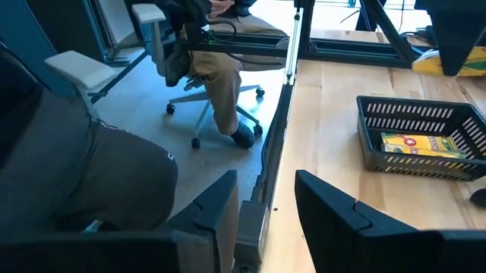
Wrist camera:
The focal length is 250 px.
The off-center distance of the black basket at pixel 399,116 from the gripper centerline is 21 centimeters to the right.
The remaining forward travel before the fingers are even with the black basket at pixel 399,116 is 25 centimeters.
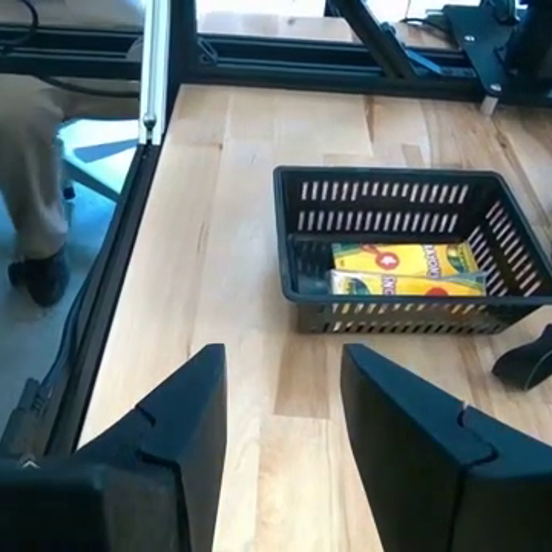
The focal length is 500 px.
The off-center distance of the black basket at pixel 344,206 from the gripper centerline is 6 centimeters to the right.
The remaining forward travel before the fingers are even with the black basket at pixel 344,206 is 25 centimeters.
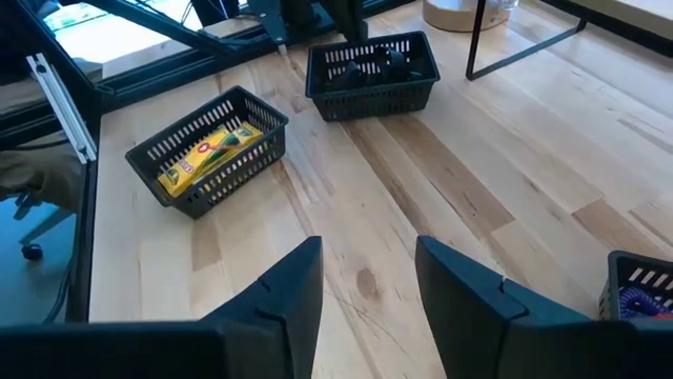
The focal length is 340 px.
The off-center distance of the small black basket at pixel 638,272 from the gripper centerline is 19 centimeters to the right.
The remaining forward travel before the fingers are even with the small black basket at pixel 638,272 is 10 centimeters.
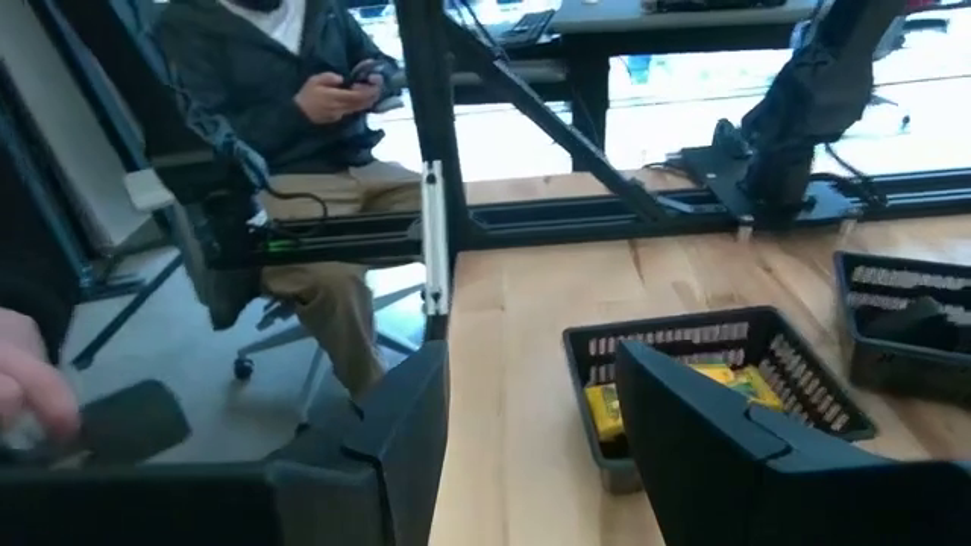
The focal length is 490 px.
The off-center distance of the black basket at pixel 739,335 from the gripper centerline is 16 centimeters to the right.
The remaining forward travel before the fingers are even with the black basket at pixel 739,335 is 22 centimeters.
